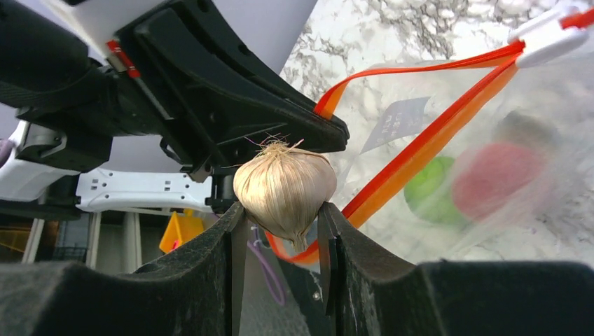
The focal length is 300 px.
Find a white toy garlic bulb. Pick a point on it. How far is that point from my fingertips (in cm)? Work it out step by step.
Where the fingertips would meet: at (285, 207), depth ≈ 14.9 cm
White toy garlic bulb: at (285, 181), depth ≈ 12.3 cm
Forward = object depth − fingertip depth = 12.3 − 14.9 = -2.6 cm
Right of the fingertips ≈ 0.1 cm
Down from the fingertips ≈ -1.4 cm
Total distance = √(forward² + right² + down²) = √((-2.6)² + 0.1² + (-1.4)²) = 3.0 cm
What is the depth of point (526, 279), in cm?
3.3
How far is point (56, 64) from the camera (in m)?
0.182
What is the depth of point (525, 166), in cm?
28.3
